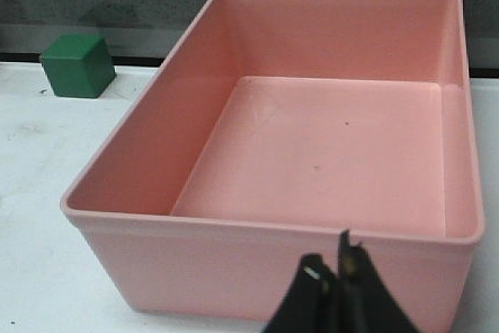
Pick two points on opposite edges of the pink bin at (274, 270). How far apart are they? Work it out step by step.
Real size: about 23.7 cm
Edges: (94, 158), (478, 163)
Size in the image = sqrt((478 - 94)^2 + (163 - 158)^2) = 384 px
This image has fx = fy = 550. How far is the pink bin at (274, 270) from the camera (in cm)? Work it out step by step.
Depth = focal length * real size / size in the image = 550 * 23.7 / 384 = 33.9 cm
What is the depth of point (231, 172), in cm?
48.5
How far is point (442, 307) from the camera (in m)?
0.33
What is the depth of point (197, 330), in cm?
36.7
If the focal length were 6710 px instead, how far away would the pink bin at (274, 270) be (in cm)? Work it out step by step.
Depth = focal length * real size / size in the image = 6710 * 23.7 / 384 = 414.1 cm
